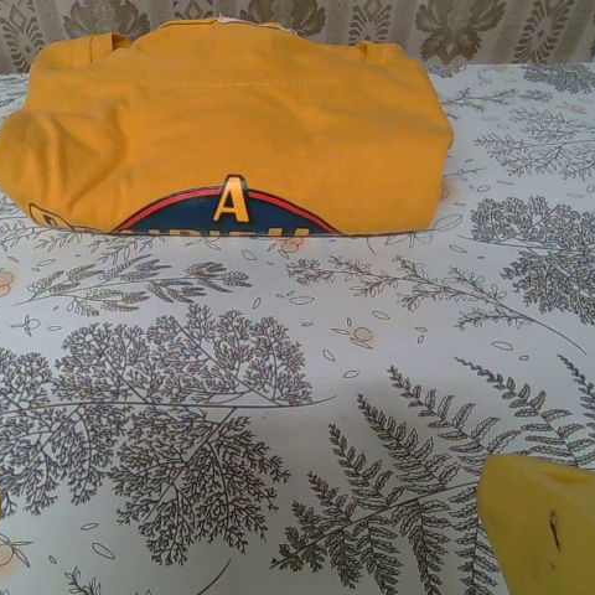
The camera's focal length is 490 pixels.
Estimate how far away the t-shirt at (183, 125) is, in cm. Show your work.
Physical size ≈ 22.0 cm
Opposite edges: (3, 121), (452, 132)
Size in the image = √((452 - 3)² + (132 - 121)²) = 449 px
Depth = focal length × physical size / size in the image = 490 × 22.0 / 449 = 24.0 cm
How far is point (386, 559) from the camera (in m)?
0.153
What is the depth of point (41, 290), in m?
0.234
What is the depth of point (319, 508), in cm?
16.4
